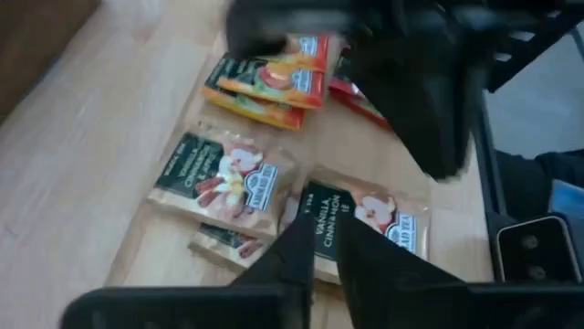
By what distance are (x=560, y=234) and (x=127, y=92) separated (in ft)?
0.922

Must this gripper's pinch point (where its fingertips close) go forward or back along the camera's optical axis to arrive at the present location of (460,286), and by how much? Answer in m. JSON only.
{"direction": "back", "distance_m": 0.072}

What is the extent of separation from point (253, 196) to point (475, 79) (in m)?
0.132

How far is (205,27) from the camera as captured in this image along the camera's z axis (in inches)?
9.81

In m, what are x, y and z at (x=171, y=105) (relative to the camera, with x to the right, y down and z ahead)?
(-0.087, -0.044, 0.208)

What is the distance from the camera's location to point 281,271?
0.063 metres

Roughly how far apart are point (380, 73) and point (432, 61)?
0.025 m

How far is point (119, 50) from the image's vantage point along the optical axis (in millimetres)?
220

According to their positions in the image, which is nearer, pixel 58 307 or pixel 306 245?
pixel 306 245

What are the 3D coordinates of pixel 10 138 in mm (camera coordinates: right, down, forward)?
(-170, -17, 175)

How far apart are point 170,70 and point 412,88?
0.574 feet

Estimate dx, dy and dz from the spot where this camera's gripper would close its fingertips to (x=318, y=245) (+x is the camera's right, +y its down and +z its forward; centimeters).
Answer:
(0.2, 2.2, 4.6)

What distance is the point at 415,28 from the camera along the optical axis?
116 mm

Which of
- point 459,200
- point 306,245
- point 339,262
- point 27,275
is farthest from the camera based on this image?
point 459,200

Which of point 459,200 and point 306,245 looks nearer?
point 306,245

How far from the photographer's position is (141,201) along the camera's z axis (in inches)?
6.77

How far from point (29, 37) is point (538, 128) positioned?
78.21 inches

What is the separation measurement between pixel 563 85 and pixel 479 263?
222.8 cm

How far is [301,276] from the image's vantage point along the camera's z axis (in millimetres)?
62

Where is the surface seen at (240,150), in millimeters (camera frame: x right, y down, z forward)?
(-36, -11, 198)

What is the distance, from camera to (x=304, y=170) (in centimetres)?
20.5

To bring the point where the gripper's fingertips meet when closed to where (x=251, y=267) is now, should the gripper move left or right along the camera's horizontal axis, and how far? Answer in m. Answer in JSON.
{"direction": "left", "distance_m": 0.020}

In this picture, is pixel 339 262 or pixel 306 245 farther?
pixel 339 262

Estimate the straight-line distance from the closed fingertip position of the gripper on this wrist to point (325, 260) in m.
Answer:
0.053

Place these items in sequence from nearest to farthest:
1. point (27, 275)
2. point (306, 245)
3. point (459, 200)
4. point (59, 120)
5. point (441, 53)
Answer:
1. point (306, 245)
2. point (441, 53)
3. point (27, 275)
4. point (59, 120)
5. point (459, 200)

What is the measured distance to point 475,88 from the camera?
0.451 ft

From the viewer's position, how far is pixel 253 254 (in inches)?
6.69
